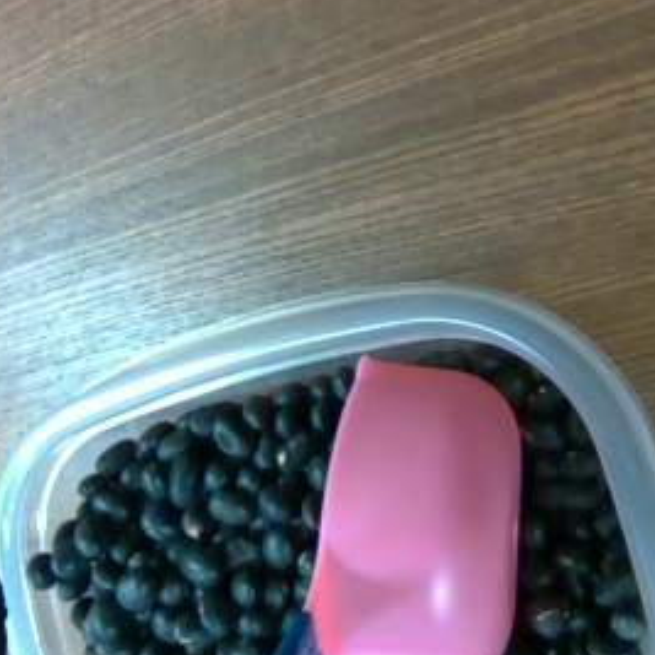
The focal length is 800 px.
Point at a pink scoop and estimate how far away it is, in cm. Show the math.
Location: (418, 540)
Edge pixels: (322, 519), (516, 548)
Size in the image = sqrt((516 - 322)^2 + (548 - 519)^2) = 196 px
True size: about 4.1 cm
Distance = focal length * true size / size in the image = 800 * 4.1 / 196 = 16.7 cm
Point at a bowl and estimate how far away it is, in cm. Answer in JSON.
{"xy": [234, 359], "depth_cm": 18.0}
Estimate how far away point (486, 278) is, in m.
0.226
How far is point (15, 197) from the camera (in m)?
0.286
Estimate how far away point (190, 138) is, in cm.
25.9
